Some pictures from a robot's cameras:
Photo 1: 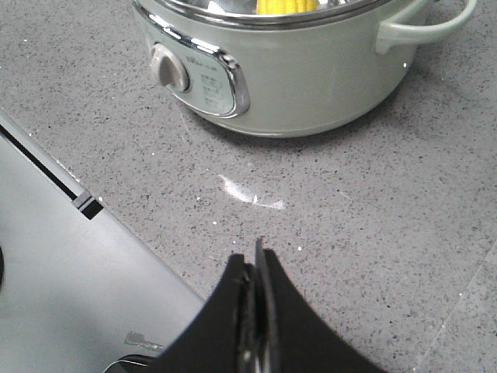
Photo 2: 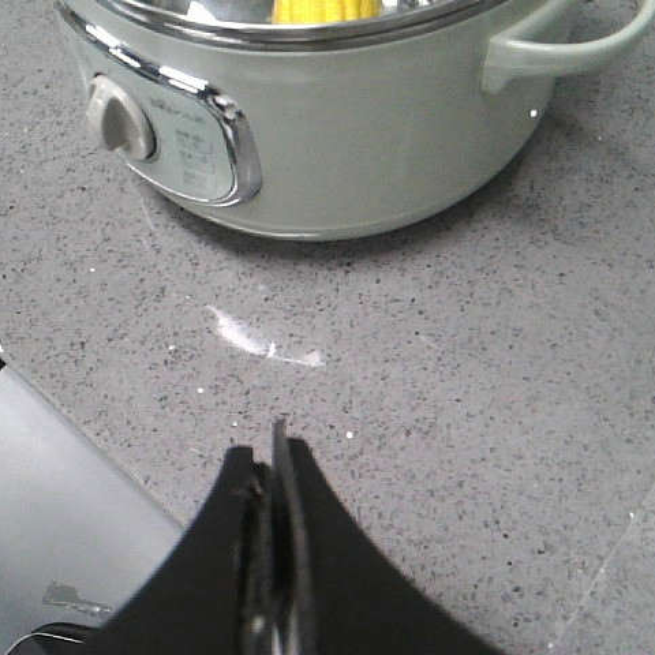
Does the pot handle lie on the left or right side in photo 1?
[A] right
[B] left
[A] right

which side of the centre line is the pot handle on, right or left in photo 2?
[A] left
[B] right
[B] right

